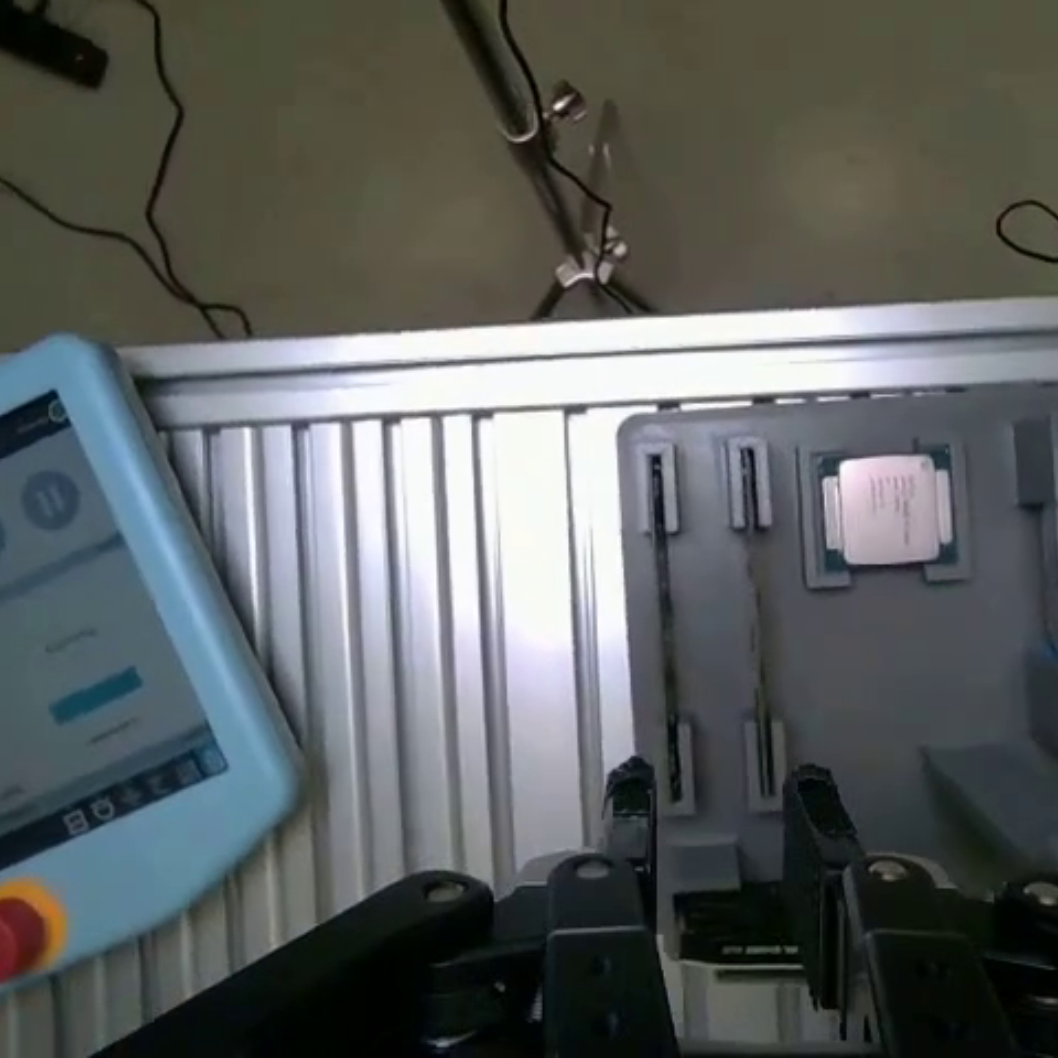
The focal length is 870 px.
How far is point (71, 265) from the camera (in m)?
1.26
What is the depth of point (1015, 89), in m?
1.19
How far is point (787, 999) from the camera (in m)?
0.37
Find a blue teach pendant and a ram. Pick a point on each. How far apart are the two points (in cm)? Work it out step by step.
Blue teach pendant: pixel (76, 664), depth ~ 34.1 cm
Ram: pixel (757, 640), depth ~ 34.7 cm
Offset in the image plane ~ 27.0 cm
Depth offset = 34.7 - 34.1 = 0.6 cm
Distance = sqrt(offset in the image plane**2 + depth offset**2) = sqrt(27.0**2 + 0.6**2) = 27.0 cm
